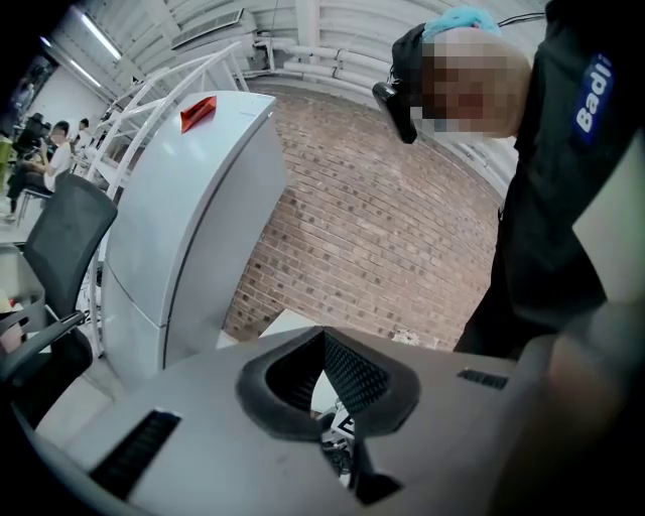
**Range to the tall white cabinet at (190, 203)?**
Somewhere near 33.4 centimetres.

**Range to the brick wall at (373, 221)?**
Somewhere near 95.8 centimetres.

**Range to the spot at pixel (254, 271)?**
Somewhere near 93.3 centimetres.

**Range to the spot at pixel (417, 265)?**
Somewhere near 95.1 centimetres.

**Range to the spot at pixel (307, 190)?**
Somewhere near 95.8 centimetres.

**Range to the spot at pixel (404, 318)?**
Somewhere near 93.3 centimetres.

